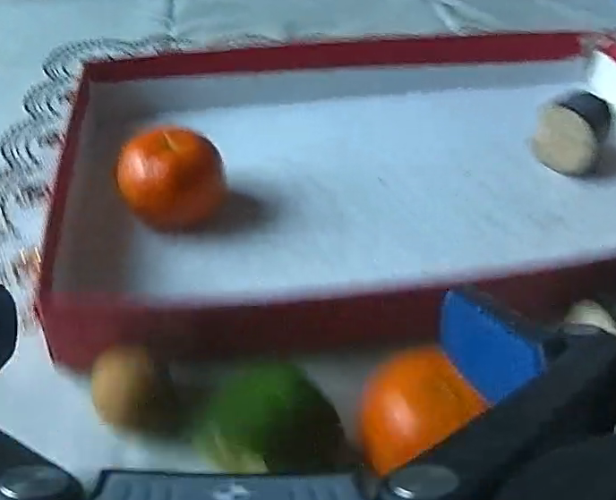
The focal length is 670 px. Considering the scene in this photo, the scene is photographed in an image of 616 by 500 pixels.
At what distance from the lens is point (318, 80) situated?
362 mm

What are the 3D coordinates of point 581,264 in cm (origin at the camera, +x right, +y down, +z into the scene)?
(9.5, 0.8, 22.0)

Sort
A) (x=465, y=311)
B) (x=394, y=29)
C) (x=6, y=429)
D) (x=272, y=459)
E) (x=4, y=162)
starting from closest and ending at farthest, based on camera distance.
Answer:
(x=465, y=311) → (x=272, y=459) → (x=6, y=429) → (x=4, y=162) → (x=394, y=29)

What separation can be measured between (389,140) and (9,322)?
242 millimetres

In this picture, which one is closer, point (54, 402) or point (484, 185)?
point (54, 402)

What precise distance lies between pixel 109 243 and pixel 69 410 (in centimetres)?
8.3

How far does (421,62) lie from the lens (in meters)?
0.371

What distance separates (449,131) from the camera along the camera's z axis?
346mm

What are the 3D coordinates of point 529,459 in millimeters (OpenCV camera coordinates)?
(27, 26, 75)

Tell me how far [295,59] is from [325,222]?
0.117 metres

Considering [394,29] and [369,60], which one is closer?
[369,60]

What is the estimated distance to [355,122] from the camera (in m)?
0.351

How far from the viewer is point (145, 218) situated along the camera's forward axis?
26.4 cm

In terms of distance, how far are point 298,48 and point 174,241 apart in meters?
0.144

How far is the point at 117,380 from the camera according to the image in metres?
0.190

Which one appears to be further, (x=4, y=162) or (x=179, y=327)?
(x=4, y=162)

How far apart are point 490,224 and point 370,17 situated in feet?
0.862

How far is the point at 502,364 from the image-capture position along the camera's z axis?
121 mm

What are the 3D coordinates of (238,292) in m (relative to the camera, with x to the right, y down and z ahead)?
(-0.026, 0.016, 0.250)

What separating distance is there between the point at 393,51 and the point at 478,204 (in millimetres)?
116

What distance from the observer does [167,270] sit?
0.257 metres

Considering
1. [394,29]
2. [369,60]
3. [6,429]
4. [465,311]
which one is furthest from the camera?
[394,29]

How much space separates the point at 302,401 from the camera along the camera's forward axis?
0.592 ft
